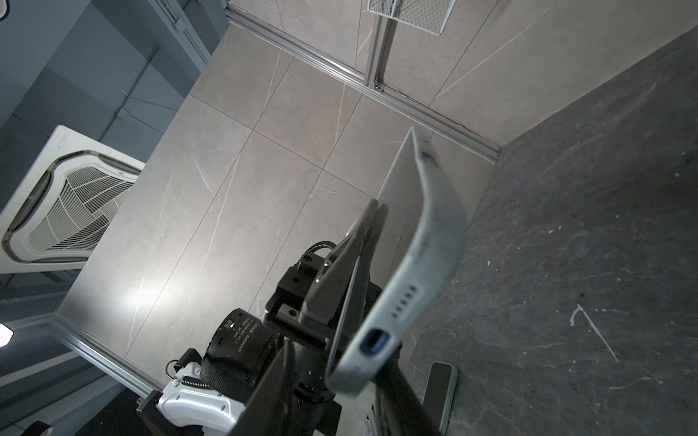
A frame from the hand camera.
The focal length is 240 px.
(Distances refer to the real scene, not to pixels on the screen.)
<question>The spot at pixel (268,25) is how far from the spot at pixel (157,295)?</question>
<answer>84.6 centimeters.</answer>
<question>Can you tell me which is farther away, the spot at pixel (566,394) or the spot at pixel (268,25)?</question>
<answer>The spot at pixel (268,25).</answer>
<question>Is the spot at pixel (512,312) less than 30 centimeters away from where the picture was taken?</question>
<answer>Nope.</answer>
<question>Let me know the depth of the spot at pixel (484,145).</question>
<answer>72.2 centimeters.</answer>
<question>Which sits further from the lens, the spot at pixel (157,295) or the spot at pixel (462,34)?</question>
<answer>The spot at pixel (157,295).</answer>
